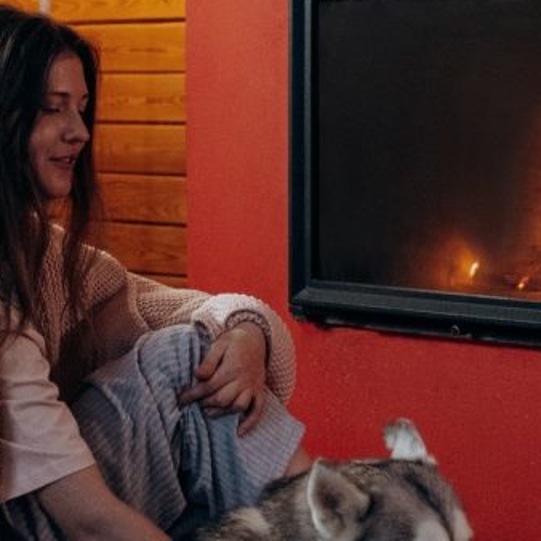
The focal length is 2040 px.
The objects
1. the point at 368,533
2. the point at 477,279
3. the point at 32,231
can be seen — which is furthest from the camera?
the point at 477,279

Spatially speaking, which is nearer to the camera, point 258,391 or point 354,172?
point 258,391

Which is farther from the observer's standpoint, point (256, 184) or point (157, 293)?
point (256, 184)

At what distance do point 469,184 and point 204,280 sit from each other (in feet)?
2.22

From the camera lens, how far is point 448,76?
3672 mm

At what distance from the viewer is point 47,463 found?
275cm

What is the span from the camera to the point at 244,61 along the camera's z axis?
13.1 feet

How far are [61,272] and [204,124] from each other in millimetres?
1124

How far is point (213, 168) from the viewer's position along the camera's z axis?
13.3 feet

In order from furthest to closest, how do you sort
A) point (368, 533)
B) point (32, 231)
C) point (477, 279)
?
point (477, 279)
point (32, 231)
point (368, 533)

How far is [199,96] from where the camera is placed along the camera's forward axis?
4.08 m

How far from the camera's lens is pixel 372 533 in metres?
2.40

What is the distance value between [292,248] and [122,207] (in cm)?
152

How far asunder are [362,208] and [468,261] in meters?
0.25

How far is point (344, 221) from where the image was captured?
383 cm

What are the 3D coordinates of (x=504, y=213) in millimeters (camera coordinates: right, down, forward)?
(411, -99, 3607)

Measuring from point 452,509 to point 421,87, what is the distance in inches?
56.8

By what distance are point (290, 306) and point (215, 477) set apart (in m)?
1.01

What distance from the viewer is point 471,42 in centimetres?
363

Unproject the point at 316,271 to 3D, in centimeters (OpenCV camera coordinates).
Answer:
(9, 0, 386)

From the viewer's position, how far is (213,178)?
4059 millimetres

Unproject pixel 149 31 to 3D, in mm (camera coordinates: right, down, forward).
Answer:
(-311, -613, 5261)

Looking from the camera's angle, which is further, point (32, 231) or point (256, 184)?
point (256, 184)
